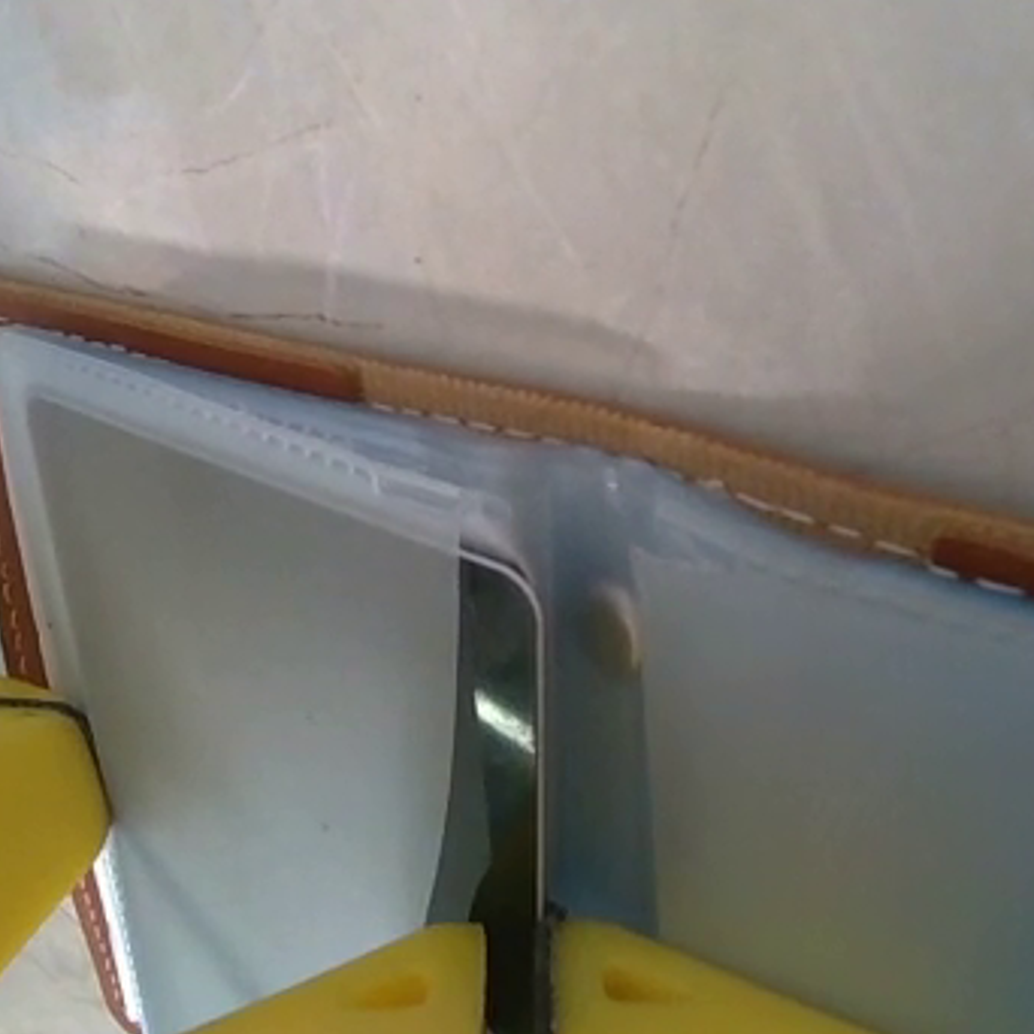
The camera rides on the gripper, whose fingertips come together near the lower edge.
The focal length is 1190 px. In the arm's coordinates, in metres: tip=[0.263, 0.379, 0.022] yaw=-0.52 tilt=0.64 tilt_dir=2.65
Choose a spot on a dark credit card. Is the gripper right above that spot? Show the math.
Dark credit card: at (506, 718)
Going straight down, the gripper lands at: (566, 931)
Offset right in the picture: about -0.003 m
Offset up in the picture: about 0.023 m
Picture right, in the arm's axes = (cos(yaw), sin(yaw)) = (cos(-0.52), sin(-0.52)) = (0.868, -0.497)
Picture up, in the arm's axes = (-sin(yaw), cos(yaw)) = (0.497, 0.868)
Move = offset right * picture right + offset up * picture up = -0.003 * (0.868, -0.497) + 0.023 * (0.497, 0.868) = (0.009, 0.021) m
New position = tip + move = (0.263, 0.379) + (0.009, 0.021) = (0.272, 0.400) m
Length of the move = sqrt(0.009^2 + 0.021^2) = 0.023 m
Lined up (within 0.02 m)? 0.023 >= 0.02, so no
